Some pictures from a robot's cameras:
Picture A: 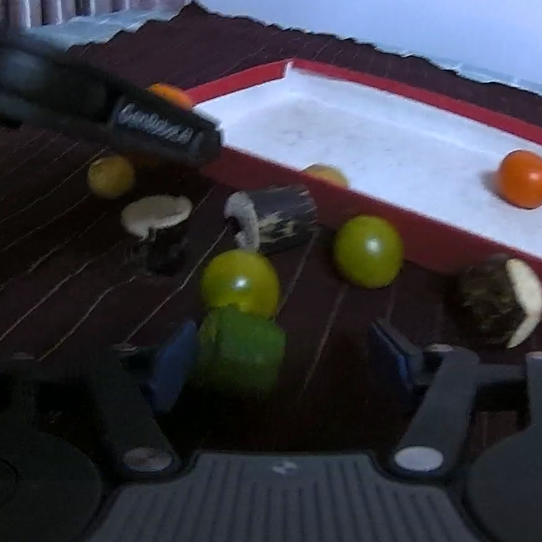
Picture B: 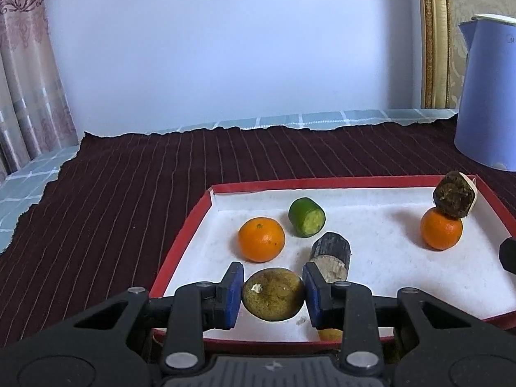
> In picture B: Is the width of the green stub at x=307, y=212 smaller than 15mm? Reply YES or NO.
NO.
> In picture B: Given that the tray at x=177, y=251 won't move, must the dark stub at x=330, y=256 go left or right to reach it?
Left.
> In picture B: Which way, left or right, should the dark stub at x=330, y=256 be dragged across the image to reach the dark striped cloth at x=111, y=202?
Left.
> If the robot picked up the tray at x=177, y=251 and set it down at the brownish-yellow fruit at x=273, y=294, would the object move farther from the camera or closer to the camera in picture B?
Closer.
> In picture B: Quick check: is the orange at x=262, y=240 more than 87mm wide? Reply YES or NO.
NO.
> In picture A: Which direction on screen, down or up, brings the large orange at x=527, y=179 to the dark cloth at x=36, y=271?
Down.
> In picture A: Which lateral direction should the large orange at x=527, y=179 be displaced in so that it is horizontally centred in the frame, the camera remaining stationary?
Left.
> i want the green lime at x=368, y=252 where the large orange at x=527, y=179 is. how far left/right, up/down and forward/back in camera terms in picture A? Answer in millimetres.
119mm to the right, 39mm up, 65mm forward.
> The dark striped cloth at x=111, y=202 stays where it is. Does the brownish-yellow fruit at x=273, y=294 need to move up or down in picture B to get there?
Up.
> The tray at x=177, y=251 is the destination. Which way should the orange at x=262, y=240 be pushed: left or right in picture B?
Left.
